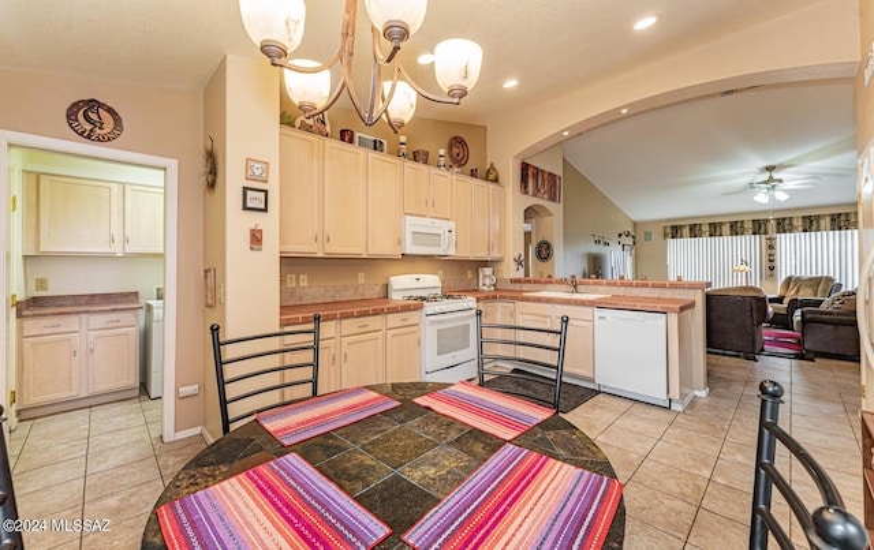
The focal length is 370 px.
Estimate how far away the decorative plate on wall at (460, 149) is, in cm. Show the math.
Edges: (458, 135), (458, 167)
Real size ~ 39.7 cm
Apparent size = 167 - 135 = 32 px
Depth = focal length * real size / apparent size = 370 * 39.7 / 32 = 459.0 cm
